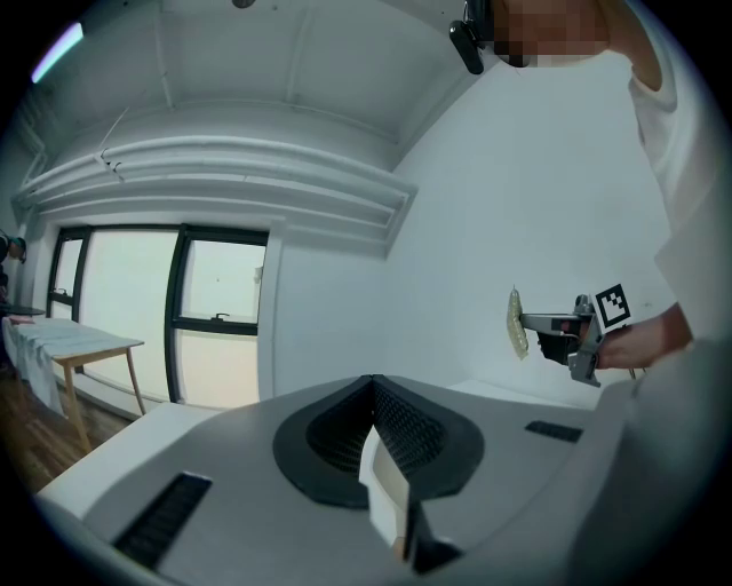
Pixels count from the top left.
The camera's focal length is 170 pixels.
- How far away from the viewer does the point at <288, 293> sit in mm? A rough figure will do.
= 1229
- What's the depth of the point at <418, 212> in this frame in mm? A rough figure will do.
= 1192
- What is the Euclidean distance between the point at <261, 287> and the point at <423, 280> in mm? A rough figure will do.
= 1139
- Measure the straight-line distance from the point at <422, 370> to the point at <403, 214>. Use mm. A rough figure will do.
= 1204
- Looking at this photo, what's the depth of the point at <261, 287> in mm? A rough figure will do.
= 1138
- From the camera, how far is the point at <403, 214> in mm? A rough figure will do.
= 1370
- Which of the point at <423, 280> and the point at <381, 133> is at the greater distance from the camera?
= point at <381, 133>
